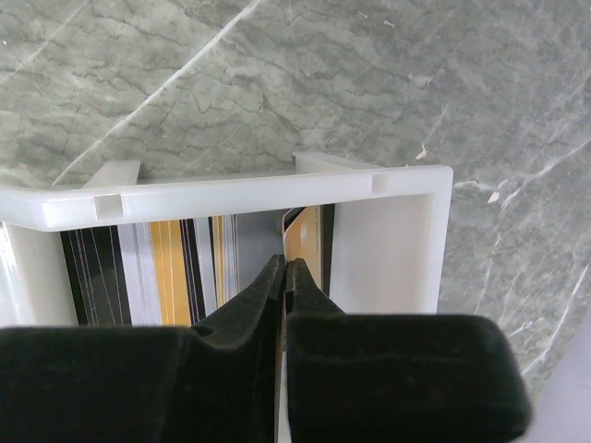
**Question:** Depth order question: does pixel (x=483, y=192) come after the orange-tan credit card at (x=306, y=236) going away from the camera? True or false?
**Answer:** True.

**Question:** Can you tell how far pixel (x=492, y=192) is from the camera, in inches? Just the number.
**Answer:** 10

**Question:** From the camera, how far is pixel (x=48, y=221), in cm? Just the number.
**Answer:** 10

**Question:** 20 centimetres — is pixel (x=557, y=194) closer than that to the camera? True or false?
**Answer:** False.

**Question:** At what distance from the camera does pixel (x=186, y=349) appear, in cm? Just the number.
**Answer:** 3

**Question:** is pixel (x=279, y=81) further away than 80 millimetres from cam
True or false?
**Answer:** True.

